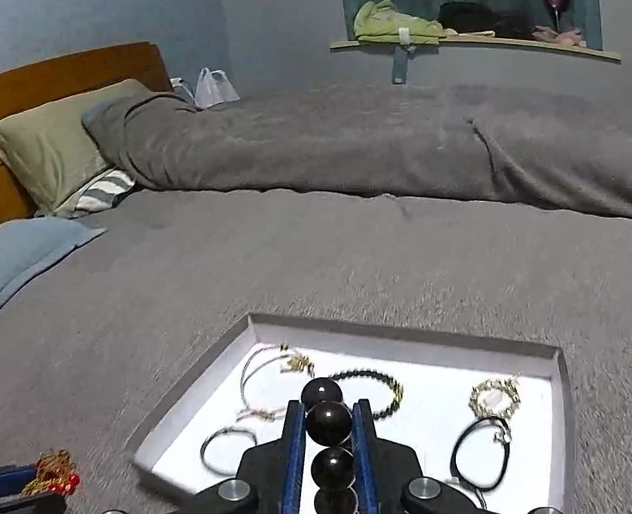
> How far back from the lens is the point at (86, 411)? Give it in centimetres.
About 33.3 centimetres
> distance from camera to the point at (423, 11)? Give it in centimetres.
About 223.8 centimetres
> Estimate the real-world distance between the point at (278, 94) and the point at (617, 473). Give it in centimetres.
About 148.8 centimetres
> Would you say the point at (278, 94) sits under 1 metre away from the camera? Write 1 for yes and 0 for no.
0
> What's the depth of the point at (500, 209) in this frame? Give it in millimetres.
About 606 millimetres
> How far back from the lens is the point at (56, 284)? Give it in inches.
About 24.8 inches
